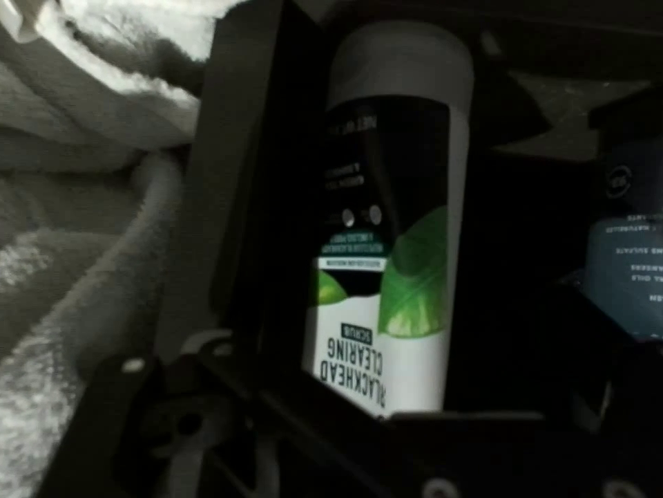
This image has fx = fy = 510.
1. Could you estimate how far point x=604, y=252 is from the camera? Reply in plain English.
Point x=604, y=252 appears at a camera distance of 6.6 inches.
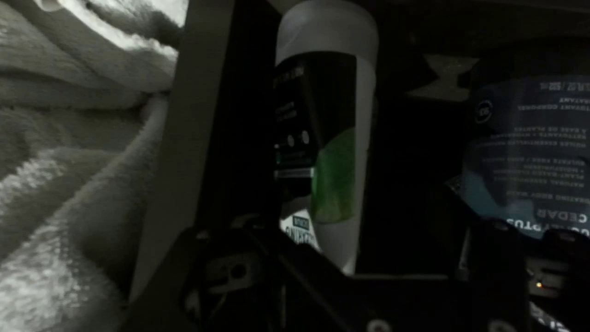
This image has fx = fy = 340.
2. Could you estimate how far the dark blue bottle at pixel x=529, y=152 is from the camera? Reply in plain English.
The dark blue bottle at pixel x=529, y=152 appears at a camera distance of 5.4 inches.
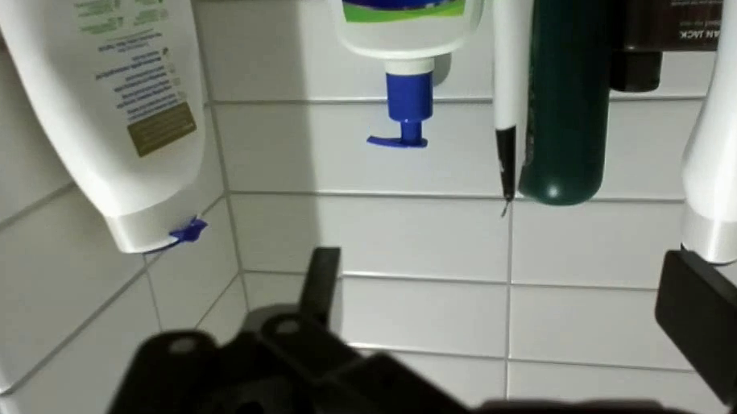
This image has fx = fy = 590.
3. Could you estimate how far the large white bottle at pixel x=110, y=64 is from the camera? Reply in plain English.
The large white bottle at pixel x=110, y=64 appears at a camera distance of 11.4 inches.
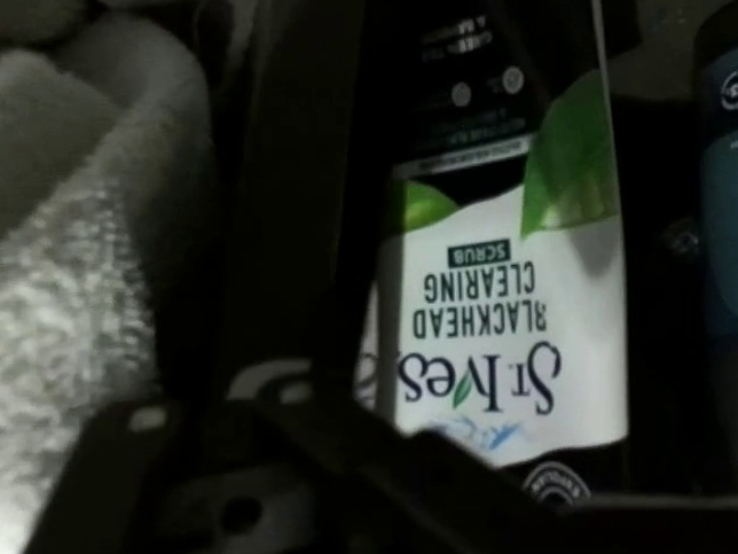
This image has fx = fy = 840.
4. Could you estimate how far point x=103, y=397 is from the camera? Reply in plain English.
Point x=103, y=397 appears at a camera distance of 5.0 inches.
